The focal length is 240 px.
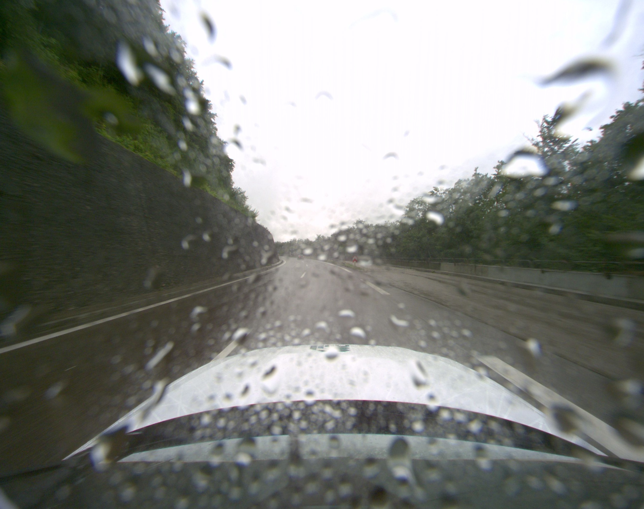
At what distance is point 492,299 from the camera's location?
317 inches

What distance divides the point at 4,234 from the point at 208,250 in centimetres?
1007

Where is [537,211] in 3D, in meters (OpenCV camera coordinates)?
(18.43, -3.55, 21.01)

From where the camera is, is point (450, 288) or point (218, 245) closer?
point (450, 288)

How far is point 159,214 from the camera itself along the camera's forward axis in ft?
38.1

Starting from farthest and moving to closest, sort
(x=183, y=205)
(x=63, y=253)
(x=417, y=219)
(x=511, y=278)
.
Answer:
(x=417, y=219) > (x=183, y=205) > (x=511, y=278) > (x=63, y=253)

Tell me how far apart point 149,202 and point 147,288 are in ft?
13.6

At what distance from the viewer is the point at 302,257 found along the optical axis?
7346 centimetres

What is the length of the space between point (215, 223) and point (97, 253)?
10.4 meters

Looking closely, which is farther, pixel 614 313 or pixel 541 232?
pixel 541 232

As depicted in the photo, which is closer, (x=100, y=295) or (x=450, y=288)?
(x=100, y=295)

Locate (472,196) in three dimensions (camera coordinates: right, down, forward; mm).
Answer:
(26873, -10220, 44364)

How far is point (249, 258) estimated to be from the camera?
2416cm

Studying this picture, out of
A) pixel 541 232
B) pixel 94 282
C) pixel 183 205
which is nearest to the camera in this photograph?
pixel 94 282

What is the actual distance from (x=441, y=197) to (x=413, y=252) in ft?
40.5

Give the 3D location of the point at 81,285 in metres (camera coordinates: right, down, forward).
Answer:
(-7.20, 0.94, 7.08)

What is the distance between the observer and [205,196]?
17547 millimetres

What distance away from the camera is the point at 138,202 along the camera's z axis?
10.3 meters

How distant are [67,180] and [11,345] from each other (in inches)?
218

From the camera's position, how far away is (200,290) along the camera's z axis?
36.0 ft

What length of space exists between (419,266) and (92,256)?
26.8 meters

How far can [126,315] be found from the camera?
640 centimetres

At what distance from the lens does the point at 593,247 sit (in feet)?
39.2
